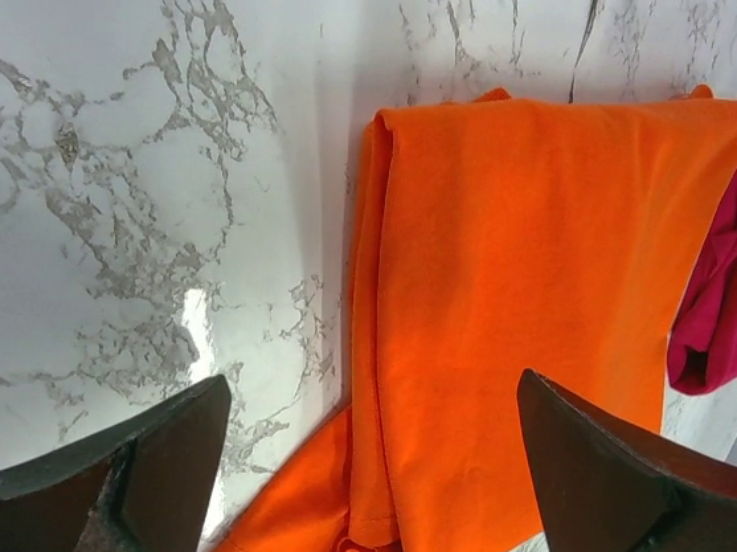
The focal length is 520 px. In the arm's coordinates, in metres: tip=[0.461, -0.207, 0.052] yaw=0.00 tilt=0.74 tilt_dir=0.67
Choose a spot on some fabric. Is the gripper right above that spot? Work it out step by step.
Fabric: at (529, 232)
Going straight down, the gripper lands at: (304, 334)
Offset right in the image: about 0.070 m
Offset up in the image: about 0.032 m
Image right, in the arm's axes = (cos(yaw), sin(yaw)) = (cos(0.00), sin(0.00)) = (1.000, 0.000)
Image up, in the arm's axes = (-sin(yaw), cos(yaw)) = (0.000, 1.000)
Move = offset right * image right + offset up * image up = 0.070 * (1.000, 0.000) + 0.032 * (0.000, 1.000) = (0.070, 0.032) m
Goal = tip + move = (0.461, -0.207) + (0.070, 0.032) = (0.531, -0.175) m
Length of the move = sqrt(0.070^2 + 0.032^2) = 0.077 m
Lined up (within 0.02 m)? 0.077 >= 0.02, so no
